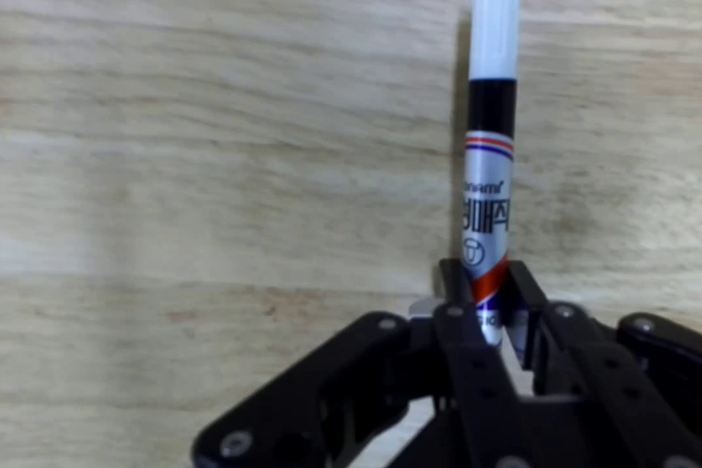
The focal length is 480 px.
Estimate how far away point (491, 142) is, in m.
0.15
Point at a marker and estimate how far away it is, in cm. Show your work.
Pixel: (493, 54)
Endpoints: (464, 171), (511, 173)
Size in pixels = sqrt((511 - 464)^2 + (173 - 171)^2) = 47 px
True size: about 1.5 cm
Depth = focal length * true size / size in pixels = 480 * 1.5 / 47 = 15.3 cm
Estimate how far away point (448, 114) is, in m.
0.17
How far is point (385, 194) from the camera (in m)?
0.17
